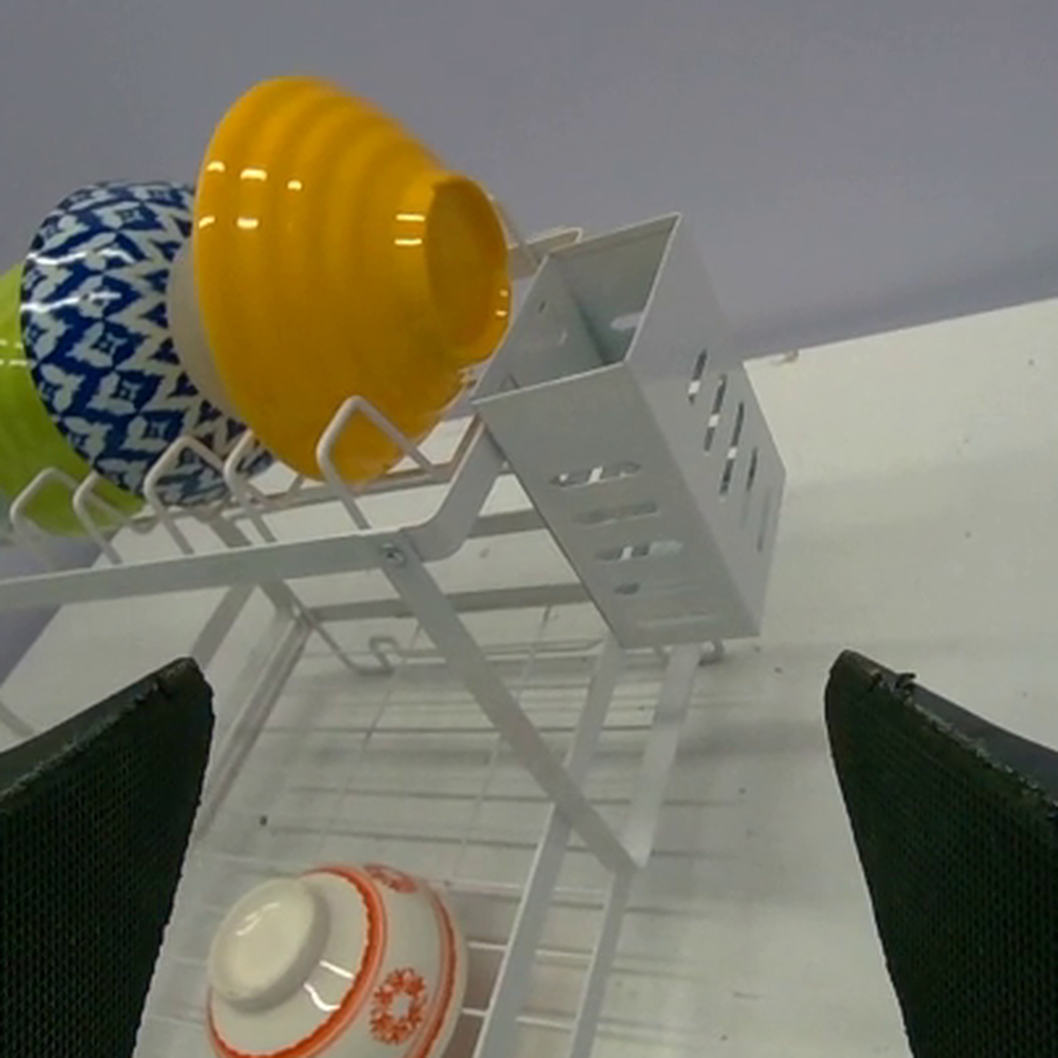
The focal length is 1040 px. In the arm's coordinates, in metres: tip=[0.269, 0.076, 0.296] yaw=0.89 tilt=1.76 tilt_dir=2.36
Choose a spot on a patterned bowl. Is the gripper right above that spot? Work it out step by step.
Patterned bowl: pixel (326, 1001)
Spot straight below the gripper: below the image
Error right in the image: about -0.182 m
Error up in the image: about 0.080 m
Image right, in the arm's axes = (cos(yaw), sin(yaw)) = (cos(0.89), sin(0.89)) = (0.629, 0.777)
Image up, in the arm's axes = (-sin(yaw), cos(yaw)) = (-0.777, 0.629)
Move = error right * image right + error up * image up = -0.182 * (0.629, 0.777) + 0.080 * (-0.777, 0.629) = (-0.177, -0.091) m
New position = tip + move = (0.269, 0.076) + (-0.177, -0.091) = (0.092, -0.015) m
Distance to move = sqrt((-0.177)^2 + (-0.091)^2) = 0.199 m
Lined up (within 0.02 m)? 0.199 >= 0.02, so no
